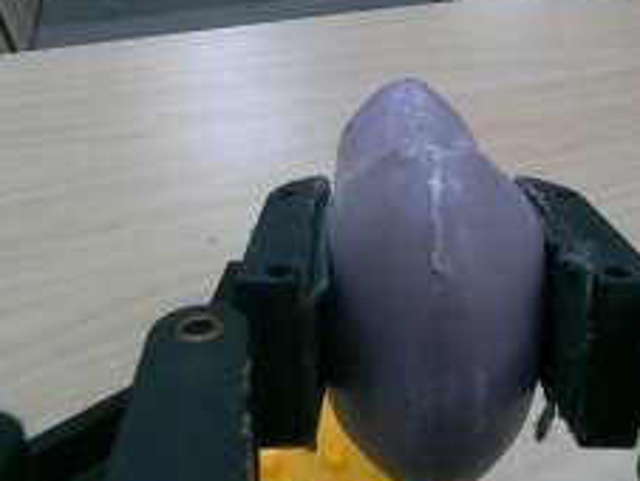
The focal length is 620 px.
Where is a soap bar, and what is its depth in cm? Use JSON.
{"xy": [431, 315], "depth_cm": 7.2}
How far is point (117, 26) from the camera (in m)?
2.001
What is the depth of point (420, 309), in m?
0.073
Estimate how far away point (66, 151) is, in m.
0.348
